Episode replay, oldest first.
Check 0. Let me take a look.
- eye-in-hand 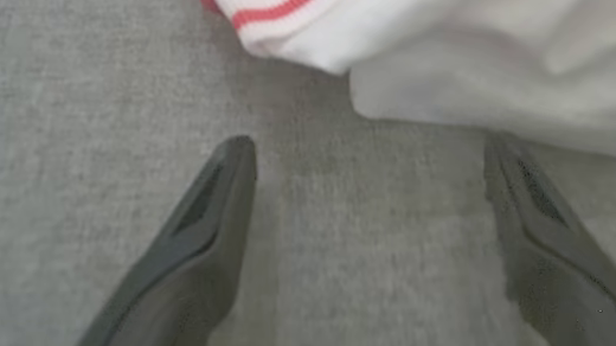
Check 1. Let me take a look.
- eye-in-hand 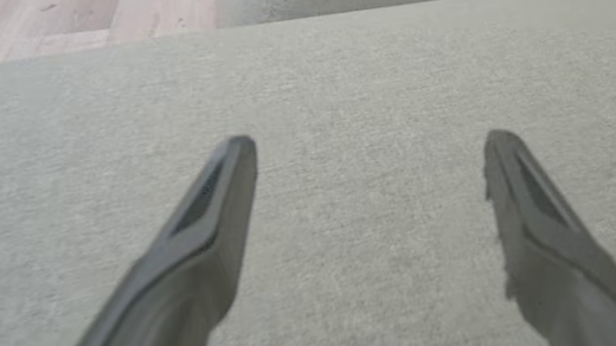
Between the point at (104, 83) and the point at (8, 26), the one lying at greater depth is the point at (8, 26).
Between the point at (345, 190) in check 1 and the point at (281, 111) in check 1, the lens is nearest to the point at (345, 190) in check 1.
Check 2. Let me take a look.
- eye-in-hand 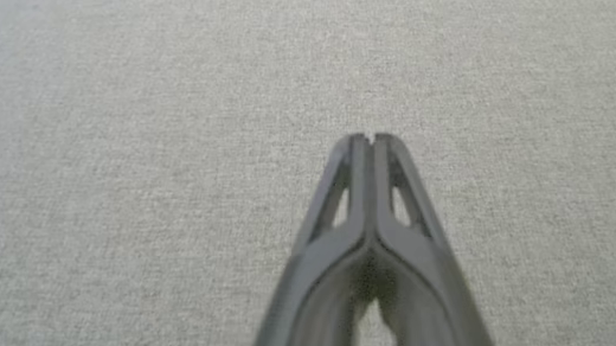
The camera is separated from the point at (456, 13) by 13 inches.
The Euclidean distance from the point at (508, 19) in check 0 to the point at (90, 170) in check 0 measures 3 inches.
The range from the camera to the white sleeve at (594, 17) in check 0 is 4 inches.
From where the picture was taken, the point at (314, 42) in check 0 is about 4 inches away.
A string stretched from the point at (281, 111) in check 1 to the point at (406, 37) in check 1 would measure 4 inches.
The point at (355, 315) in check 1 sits 8 inches from the camera.
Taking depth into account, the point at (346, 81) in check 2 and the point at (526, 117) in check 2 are 4 inches apart.
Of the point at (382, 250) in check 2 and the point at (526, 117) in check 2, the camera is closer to the point at (382, 250) in check 2.
